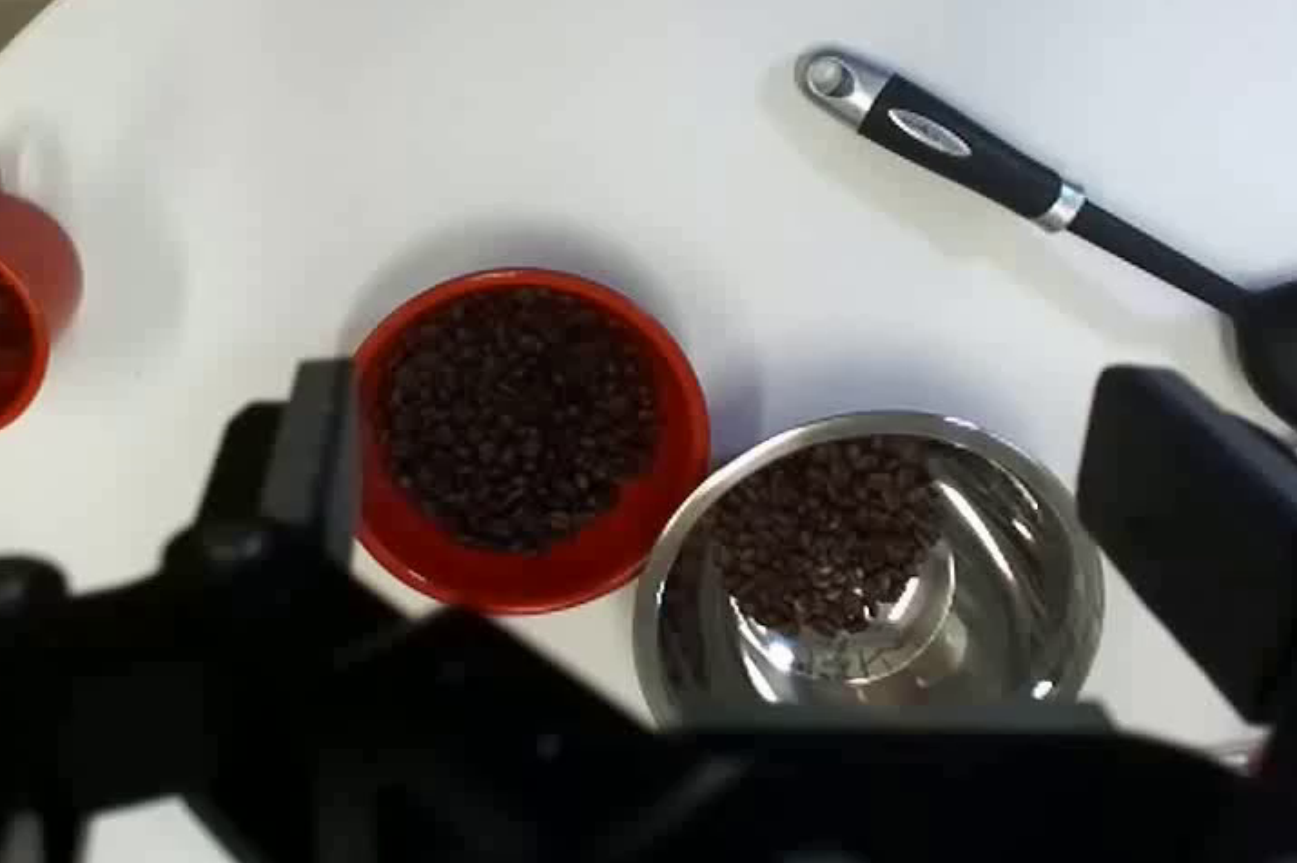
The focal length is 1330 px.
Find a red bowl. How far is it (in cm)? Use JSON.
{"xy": [510, 577], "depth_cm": 59.1}
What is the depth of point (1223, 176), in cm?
57.0
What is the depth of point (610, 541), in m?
0.591
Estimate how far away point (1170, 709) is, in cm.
65.6
